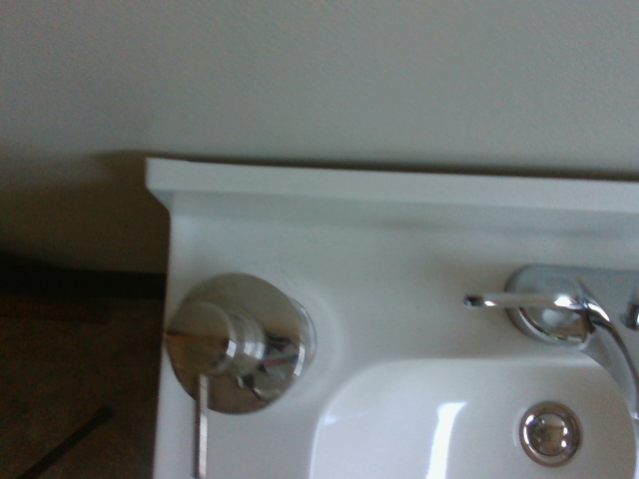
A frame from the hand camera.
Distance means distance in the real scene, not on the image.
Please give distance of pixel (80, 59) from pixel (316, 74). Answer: 0.104 m
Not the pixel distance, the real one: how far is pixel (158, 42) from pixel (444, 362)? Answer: 0.278 m
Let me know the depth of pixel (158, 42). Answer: 0.250 m
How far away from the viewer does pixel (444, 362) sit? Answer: 0.413 m
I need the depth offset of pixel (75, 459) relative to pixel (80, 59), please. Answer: 0.961 m
